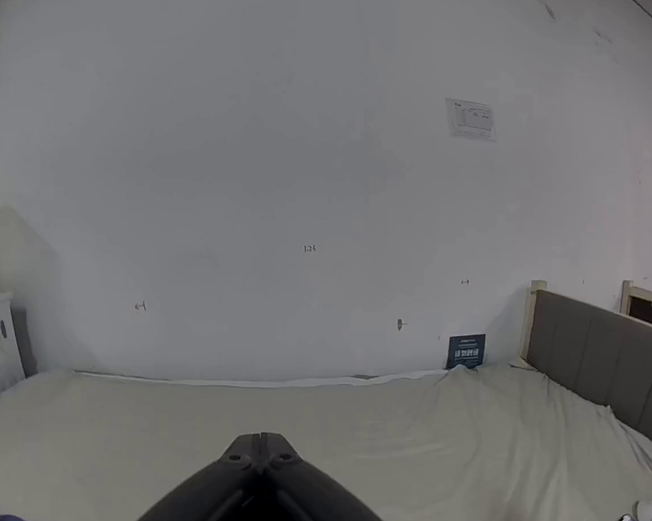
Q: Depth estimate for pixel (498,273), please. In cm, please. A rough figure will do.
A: About 126 cm.
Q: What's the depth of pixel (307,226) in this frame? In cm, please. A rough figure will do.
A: Somewhere near 114 cm.
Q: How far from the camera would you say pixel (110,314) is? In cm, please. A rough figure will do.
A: 106 cm, roughly.
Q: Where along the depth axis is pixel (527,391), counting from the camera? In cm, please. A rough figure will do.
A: It's roughly 94 cm from the lens.
